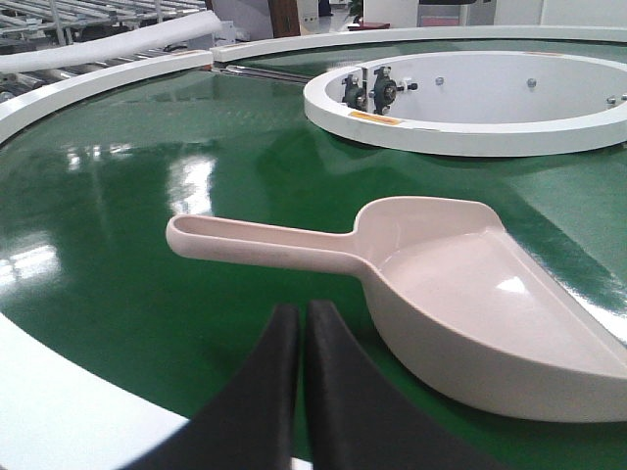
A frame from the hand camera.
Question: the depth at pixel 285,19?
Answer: approx. 190.9 centimetres

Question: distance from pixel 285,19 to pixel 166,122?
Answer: approx. 123.3 centimetres

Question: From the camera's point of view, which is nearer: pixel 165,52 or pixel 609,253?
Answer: pixel 609,253

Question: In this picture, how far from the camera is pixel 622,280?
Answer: approx. 37.6 centimetres

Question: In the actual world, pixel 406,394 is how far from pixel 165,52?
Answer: approx. 168.5 centimetres

